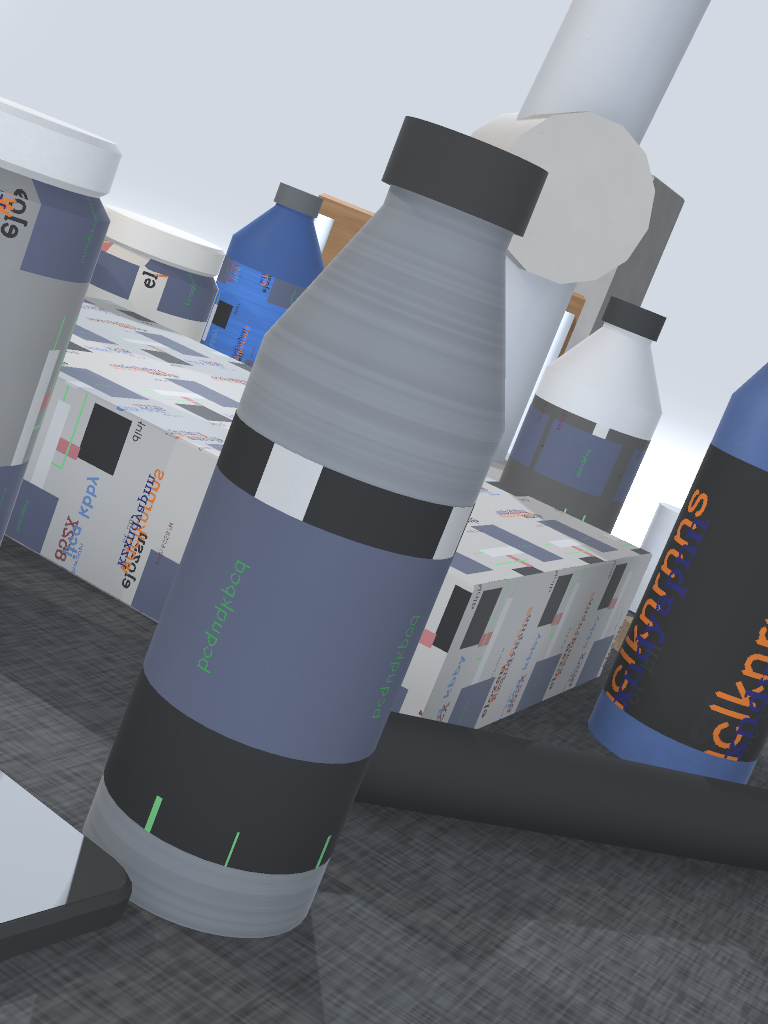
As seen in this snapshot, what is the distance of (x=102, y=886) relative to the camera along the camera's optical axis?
0.871 ft

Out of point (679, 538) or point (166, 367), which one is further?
point (166, 367)

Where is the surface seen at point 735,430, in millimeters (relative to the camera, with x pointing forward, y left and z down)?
(478, -120, -28)

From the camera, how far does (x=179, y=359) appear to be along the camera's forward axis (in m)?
0.591

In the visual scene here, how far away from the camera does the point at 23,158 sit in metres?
0.349

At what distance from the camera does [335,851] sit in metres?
0.337

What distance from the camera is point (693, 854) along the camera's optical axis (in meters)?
0.410

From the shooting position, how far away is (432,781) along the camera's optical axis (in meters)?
0.362

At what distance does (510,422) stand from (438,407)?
0.569 meters

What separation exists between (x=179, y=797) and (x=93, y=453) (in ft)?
0.656

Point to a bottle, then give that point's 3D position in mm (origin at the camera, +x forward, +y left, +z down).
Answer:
(591, 420), at (689, -102, -45)

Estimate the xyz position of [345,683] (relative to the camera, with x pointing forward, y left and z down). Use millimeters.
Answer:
(272, 7, 33)

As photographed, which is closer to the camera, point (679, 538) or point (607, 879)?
point (607, 879)

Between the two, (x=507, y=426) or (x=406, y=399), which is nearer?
(x=406, y=399)

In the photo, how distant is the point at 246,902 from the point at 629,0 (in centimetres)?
62.5

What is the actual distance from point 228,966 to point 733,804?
0.193 metres

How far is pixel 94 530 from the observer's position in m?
0.453

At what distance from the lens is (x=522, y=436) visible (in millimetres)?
714
